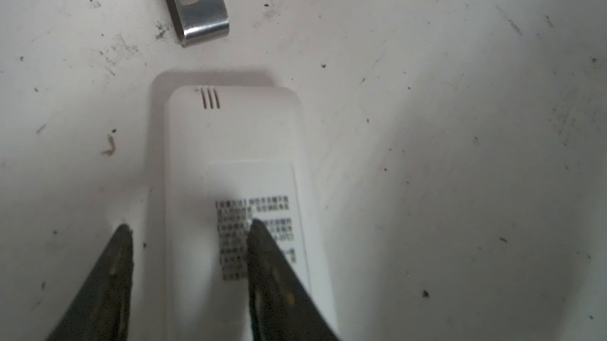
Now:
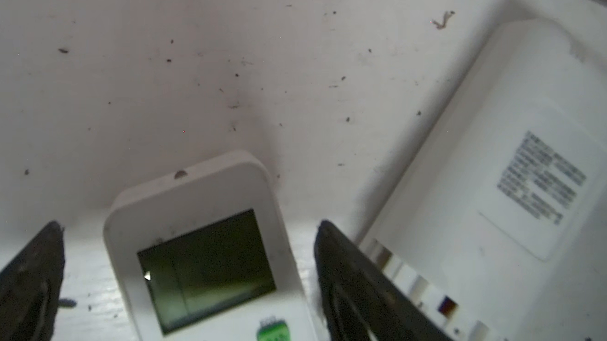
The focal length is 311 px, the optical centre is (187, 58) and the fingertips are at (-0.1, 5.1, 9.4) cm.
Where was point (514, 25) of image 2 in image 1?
[168, 105]
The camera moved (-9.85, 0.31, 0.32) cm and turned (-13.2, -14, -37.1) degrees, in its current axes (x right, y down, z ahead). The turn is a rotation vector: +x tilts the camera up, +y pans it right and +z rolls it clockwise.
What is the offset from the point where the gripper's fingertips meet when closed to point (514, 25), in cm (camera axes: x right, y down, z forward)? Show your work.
In image 1: (168, 105)
Lens distortion: small
Corrected for the turn = (168, 105) rotated by (13.2, 14, 37.1) degrees = (237, 41)
Shift in x = 237 − 514 = -277 px
Pixels from centre = 237 − 187 = 50 px
Depth = (focal length × move right − pixels from centre × move ahead) ÷ shift = (311 × (-9.85) − 50 × 0.32) ÷ (-277) = (-3063.35 − 16) ÷ (-277) = -3079.35 ÷ (-277) = 11.1 cm
Right of the camera ≈ 11.8 cm
Down from the camera ≈ -1.1 cm
Offset = (right, down, depth) − fingertips = (11.8, -1.1, 11.1) − (-0.1, 5.1, 9.4) = (11.9, -6.2, 1.7) cm
Between the fingers? no
